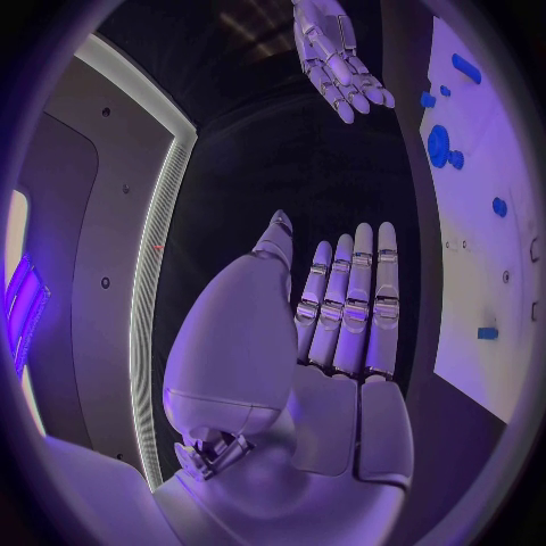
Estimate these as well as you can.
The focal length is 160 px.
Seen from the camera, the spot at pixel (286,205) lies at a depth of 65.7 centimetres.
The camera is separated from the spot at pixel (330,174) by 58.3 centimetres.
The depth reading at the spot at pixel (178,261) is 98.8 centimetres.
